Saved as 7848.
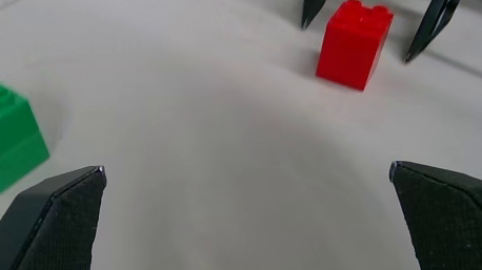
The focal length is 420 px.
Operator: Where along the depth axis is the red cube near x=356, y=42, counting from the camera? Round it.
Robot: 23cm
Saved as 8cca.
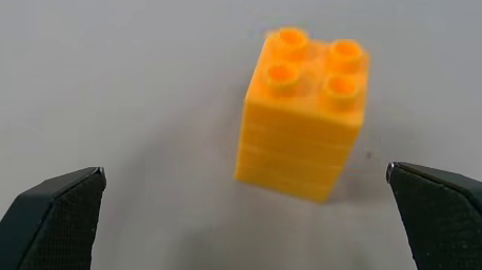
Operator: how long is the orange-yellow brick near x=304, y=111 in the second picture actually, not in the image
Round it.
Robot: 5cm
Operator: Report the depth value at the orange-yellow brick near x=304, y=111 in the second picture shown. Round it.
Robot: 11cm
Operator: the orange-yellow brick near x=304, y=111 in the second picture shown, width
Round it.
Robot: 3cm
